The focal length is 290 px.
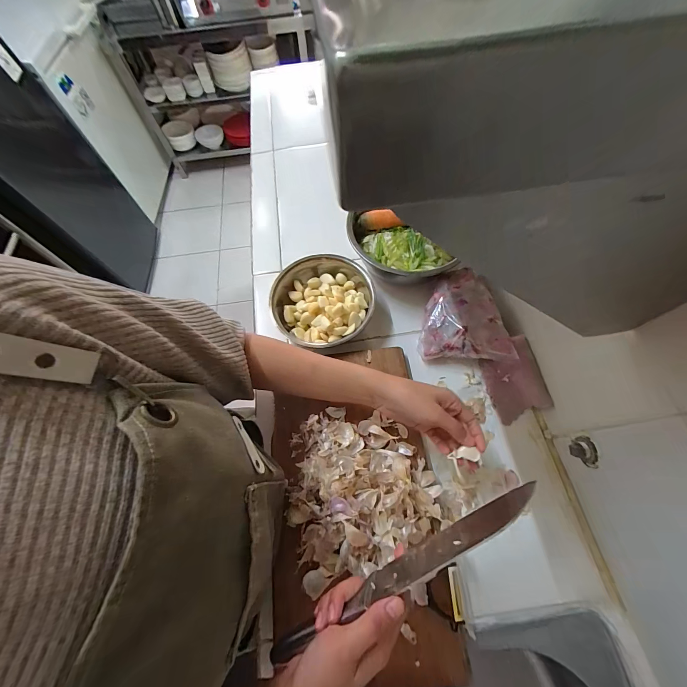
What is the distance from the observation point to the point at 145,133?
1.697 m

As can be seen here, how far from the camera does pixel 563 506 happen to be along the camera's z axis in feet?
1.364

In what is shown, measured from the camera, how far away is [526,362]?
1.522 feet

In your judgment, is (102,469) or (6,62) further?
(6,62)

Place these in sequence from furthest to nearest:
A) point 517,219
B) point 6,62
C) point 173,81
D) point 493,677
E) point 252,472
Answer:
point 173,81
point 6,62
point 493,677
point 252,472
point 517,219

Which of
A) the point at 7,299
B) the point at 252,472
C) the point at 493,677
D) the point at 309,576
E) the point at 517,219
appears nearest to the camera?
the point at 517,219

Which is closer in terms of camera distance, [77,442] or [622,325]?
[77,442]

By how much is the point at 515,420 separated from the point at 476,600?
0.814 feet

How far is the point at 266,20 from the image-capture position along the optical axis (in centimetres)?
152.8

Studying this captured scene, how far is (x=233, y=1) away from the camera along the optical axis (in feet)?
5.080

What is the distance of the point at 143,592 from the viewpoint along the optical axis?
168 mm

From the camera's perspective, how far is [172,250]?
6.207ft

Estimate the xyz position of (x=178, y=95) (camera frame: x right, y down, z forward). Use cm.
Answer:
(-102.3, -153.9, 180.3)

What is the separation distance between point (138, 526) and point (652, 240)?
379 mm

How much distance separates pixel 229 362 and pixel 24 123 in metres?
2.111

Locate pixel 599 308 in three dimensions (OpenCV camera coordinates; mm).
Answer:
(223, -30, 253)

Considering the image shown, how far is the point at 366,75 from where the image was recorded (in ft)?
0.196

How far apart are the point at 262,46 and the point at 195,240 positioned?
1166 mm

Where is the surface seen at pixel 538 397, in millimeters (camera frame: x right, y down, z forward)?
(308, 86, 460)

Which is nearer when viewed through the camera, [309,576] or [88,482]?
[88,482]

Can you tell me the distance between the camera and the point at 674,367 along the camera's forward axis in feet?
1.175

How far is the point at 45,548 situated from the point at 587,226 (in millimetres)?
375

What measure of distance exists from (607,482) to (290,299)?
0.561 meters
